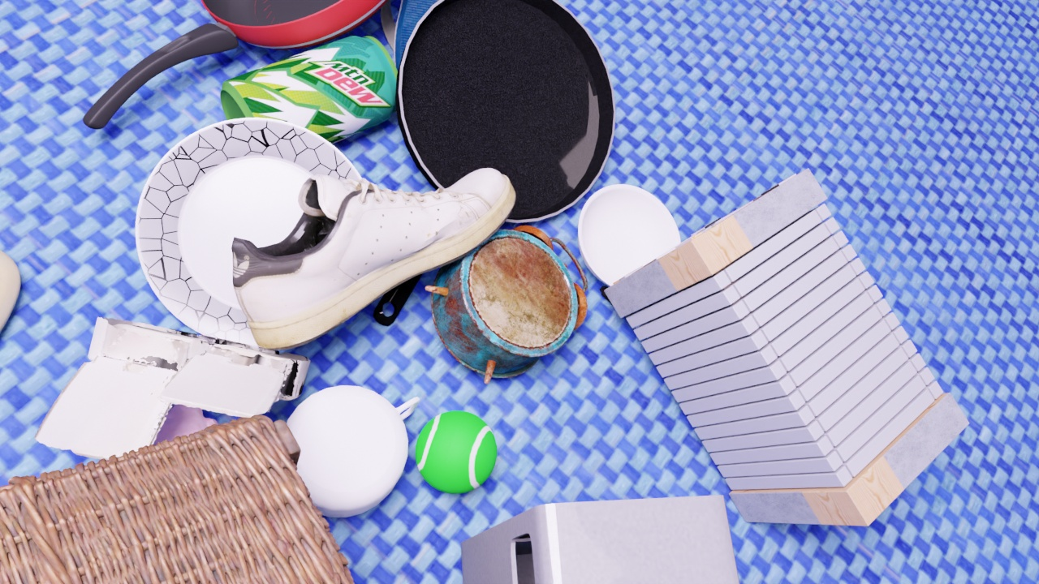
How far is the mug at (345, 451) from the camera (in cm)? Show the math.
Edge pixels: (349, 385), (349, 517)
Real size across the line of sight ≈ 10.2 cm
Size in pixels = 517 − 385 = 132 px
Focal length ≈ 740 px
Distance = focal length × real size / size in pixels = 740 × 10.2 / 132 = 57.2 cm
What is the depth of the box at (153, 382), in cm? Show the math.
Edge pixels: (88, 349), (301, 392)
Real size across the line of sight ≈ 15.1 cm
Size in pixels = √((301 − 88)² + (392 − 349)²) = 217 px
Distance = focal length × real size / size in pixels = 740 × 15.1 / 217 = 51.5 cm
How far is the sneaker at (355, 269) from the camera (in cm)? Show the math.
Edge pixels: (248, 323), (507, 176)
Real size across the line of sight ≈ 23.3 cm
Size in pixels = √((507 − 248)² + (323 − 176)²) = 298 px
Distance = focal length × real size / size in pixels = 740 × 23.3 / 298 = 57.9 cm
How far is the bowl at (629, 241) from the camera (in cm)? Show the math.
Edge pixels: (581, 255), (666, 206)
Real size across the line of sight ≈ 9.5 cm
Size in pixels = √((666 − 581)² + (255 − 206)²) = 98 px
Distance = focal length × real size / size in pixels = 740 × 9.5 / 98 = 71.7 cm
